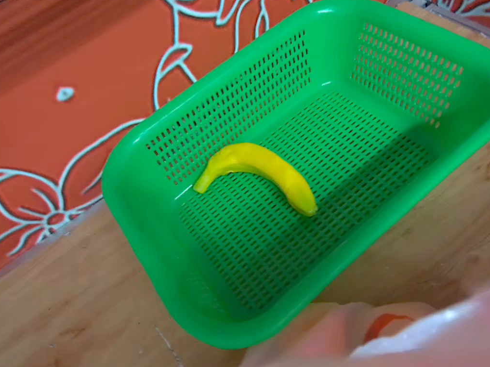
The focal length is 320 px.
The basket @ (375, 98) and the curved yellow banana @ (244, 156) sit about eight inches from each other.
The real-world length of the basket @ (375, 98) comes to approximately fifteen inches.
